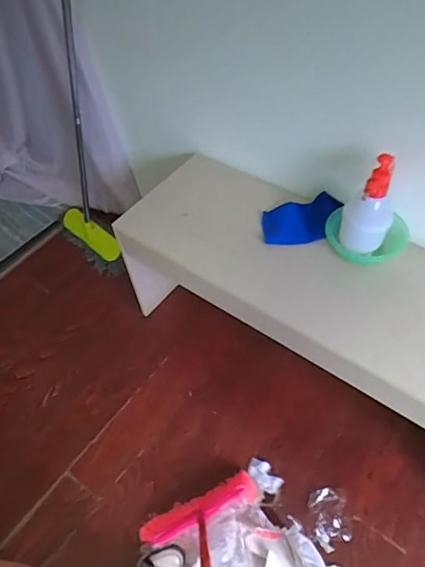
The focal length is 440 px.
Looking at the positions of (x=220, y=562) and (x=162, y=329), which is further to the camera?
(x=162, y=329)

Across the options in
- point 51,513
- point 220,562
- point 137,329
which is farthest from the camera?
point 137,329

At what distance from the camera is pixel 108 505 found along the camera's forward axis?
1.285 m

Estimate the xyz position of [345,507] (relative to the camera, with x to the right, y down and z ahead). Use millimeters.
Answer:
(368, 618, 1217)

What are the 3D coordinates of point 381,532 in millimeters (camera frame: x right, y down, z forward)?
(454, 668, 1182)

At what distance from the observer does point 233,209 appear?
4.585ft

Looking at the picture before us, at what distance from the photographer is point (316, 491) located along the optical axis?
1240 mm

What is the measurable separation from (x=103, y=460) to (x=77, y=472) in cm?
8.0

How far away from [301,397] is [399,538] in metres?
0.449

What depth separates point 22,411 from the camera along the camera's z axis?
151.6cm

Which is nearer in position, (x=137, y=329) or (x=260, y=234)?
(x=260, y=234)

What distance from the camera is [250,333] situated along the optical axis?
146.7cm

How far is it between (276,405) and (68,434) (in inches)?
27.22

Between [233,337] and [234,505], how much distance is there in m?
0.515

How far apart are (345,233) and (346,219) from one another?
41 mm

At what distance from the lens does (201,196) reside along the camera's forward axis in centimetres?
133.9

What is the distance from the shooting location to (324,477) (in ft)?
4.155

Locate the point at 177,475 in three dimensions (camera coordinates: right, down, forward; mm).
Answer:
(-105, 577, 1326)

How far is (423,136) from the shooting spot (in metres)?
1.254

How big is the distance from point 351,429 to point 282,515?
1.084ft

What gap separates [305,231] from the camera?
128.9 cm

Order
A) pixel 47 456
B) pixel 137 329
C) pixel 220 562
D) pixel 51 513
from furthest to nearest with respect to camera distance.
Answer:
1. pixel 137 329
2. pixel 47 456
3. pixel 51 513
4. pixel 220 562
